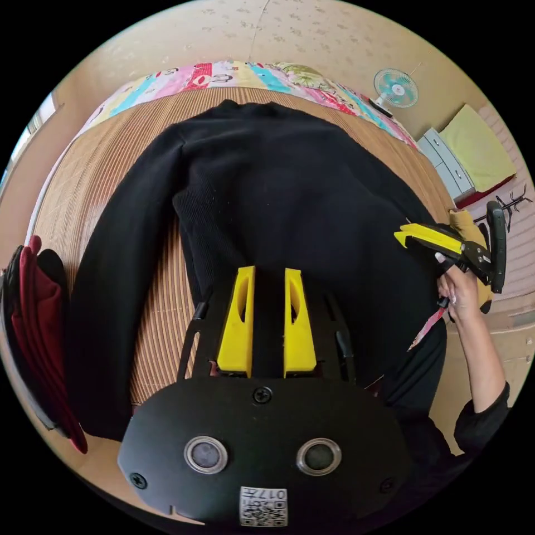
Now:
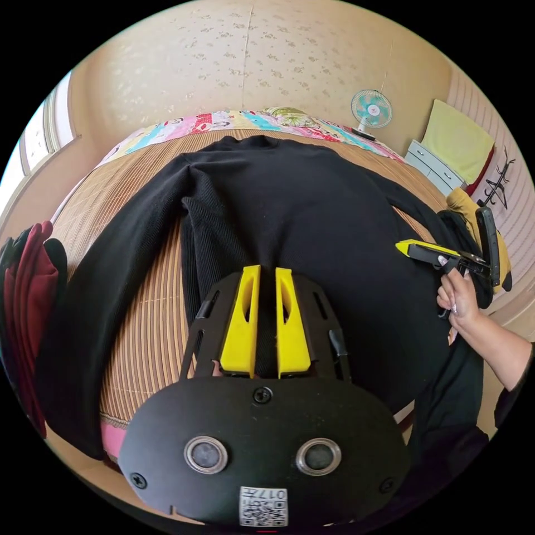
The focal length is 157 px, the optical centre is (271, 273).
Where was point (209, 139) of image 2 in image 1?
[207, 100]
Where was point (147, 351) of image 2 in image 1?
[160, 348]
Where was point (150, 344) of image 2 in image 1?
[162, 342]
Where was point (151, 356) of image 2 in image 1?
[164, 352]
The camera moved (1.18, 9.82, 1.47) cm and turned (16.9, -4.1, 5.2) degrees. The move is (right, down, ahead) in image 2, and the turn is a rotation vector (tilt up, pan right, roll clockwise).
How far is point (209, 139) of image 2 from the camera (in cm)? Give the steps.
In image 1: (207, 100)
Lens distortion: too large to triangulate
Depth by eye ≈ 57.8 cm
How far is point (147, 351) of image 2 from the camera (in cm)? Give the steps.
In image 1: (160, 348)
Lens distortion: too large to triangulate
Depth by eye ≈ 17.0 cm
